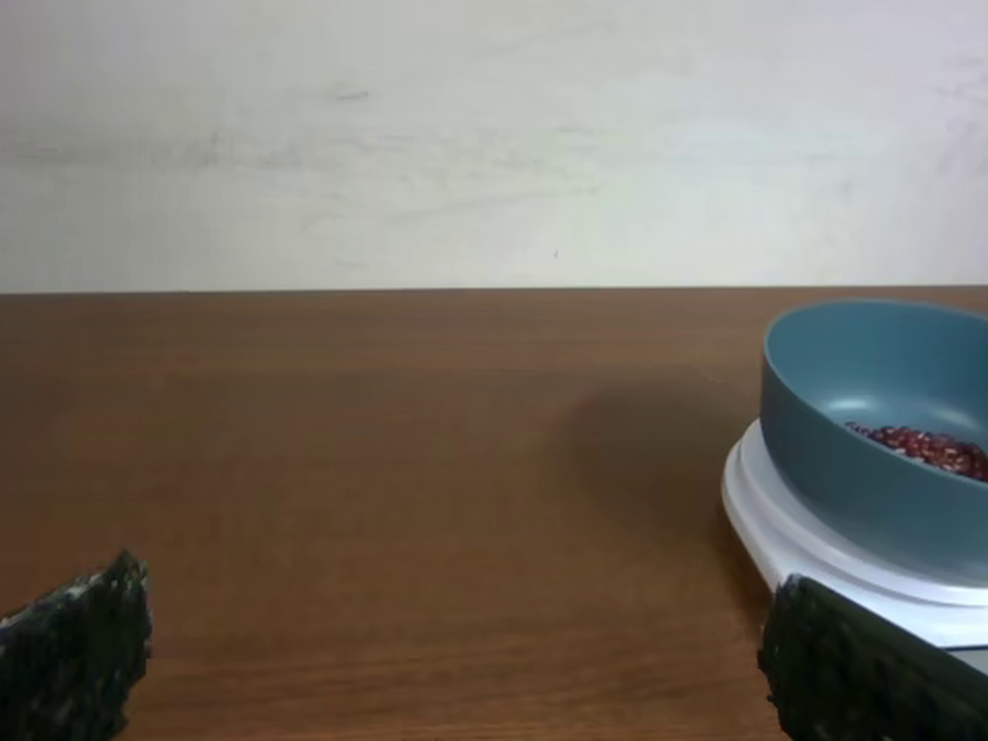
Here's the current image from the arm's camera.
With respect to the fingers, the bowl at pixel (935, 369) is located on the right.
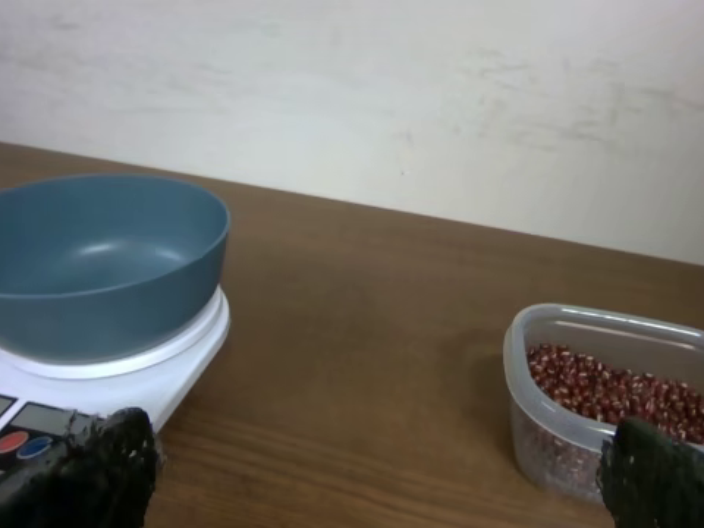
With respect to the fingers, the bowl at pixel (72, 261) is located on the left.
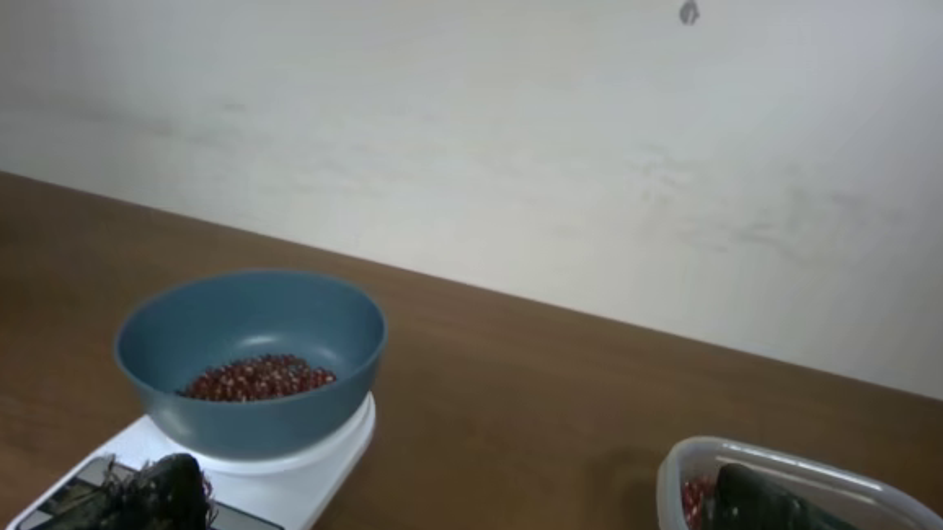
With respect to the fingers, the scale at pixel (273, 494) is located on the left.
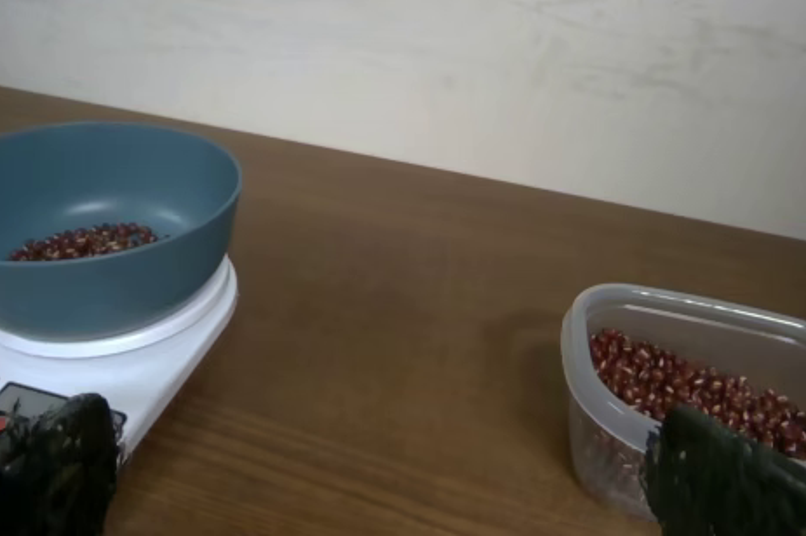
With respect to the fingers, the bowl at pixel (37, 181) is located on the left.
